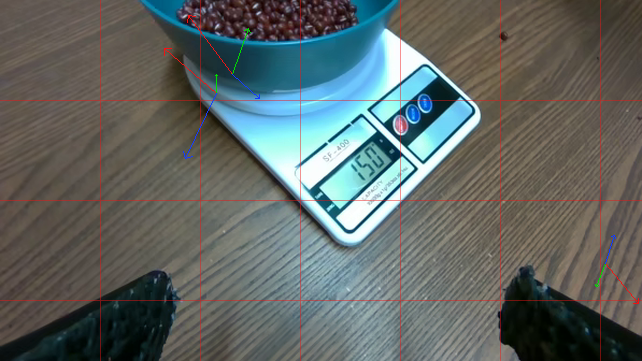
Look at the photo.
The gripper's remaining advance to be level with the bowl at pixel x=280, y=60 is 4 in.
